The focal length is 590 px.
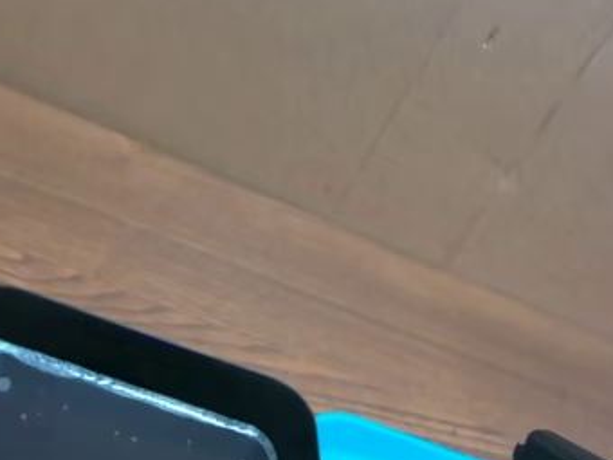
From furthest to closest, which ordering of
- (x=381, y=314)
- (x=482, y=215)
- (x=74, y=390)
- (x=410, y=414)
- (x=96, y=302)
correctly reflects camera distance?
(x=482, y=215), (x=381, y=314), (x=410, y=414), (x=96, y=302), (x=74, y=390)

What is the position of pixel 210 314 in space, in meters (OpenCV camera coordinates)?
(-0.068, 0.059, 0.405)

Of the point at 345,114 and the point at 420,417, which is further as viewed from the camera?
the point at 345,114

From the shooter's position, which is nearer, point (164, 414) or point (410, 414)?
point (164, 414)

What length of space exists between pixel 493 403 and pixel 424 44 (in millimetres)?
331

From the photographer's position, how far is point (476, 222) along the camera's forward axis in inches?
26.34

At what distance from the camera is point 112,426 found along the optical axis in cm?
27.8

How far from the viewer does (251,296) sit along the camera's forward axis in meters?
0.448

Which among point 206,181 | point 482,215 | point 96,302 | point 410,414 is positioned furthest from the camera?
point 482,215

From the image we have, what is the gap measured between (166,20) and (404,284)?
34.5 cm

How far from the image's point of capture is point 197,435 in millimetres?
301

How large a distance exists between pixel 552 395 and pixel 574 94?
0.291 metres

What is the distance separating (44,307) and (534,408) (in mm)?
413

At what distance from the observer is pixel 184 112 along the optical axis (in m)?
0.590

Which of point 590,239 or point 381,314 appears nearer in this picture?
point 381,314

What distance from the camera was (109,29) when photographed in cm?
54.8

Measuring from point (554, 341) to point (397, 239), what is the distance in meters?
0.198

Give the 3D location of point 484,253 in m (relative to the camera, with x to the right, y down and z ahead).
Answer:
(0.197, 0.027, 0.688)

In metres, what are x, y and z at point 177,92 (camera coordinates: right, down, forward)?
(-0.130, -0.137, 0.580)

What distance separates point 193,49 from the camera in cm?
56.3

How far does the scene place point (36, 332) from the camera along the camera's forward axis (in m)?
0.280

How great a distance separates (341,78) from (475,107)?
0.450 feet

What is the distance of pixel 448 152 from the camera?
2.068 ft
